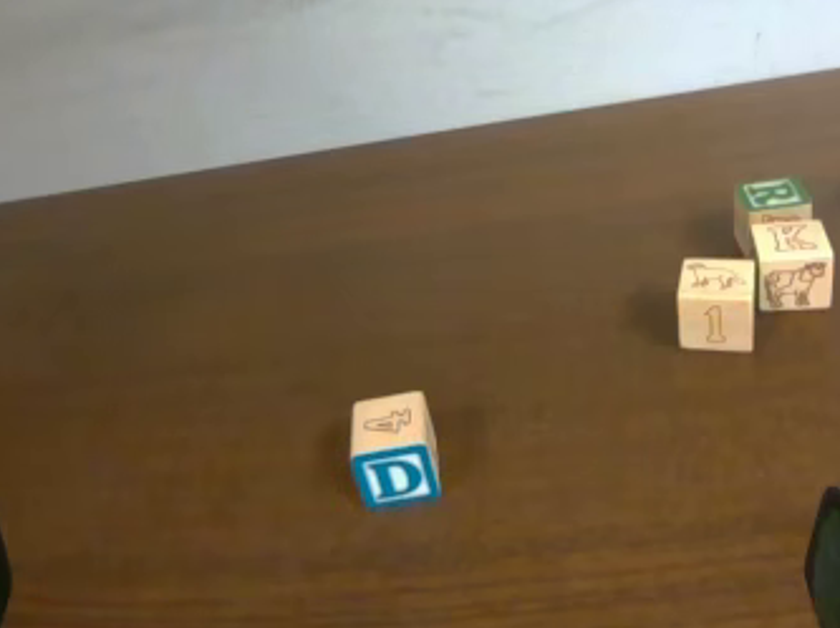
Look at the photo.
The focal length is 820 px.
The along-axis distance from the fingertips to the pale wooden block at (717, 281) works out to 0.238 m.
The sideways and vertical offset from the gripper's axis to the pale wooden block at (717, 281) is 0.129 m right and 0.095 m down.
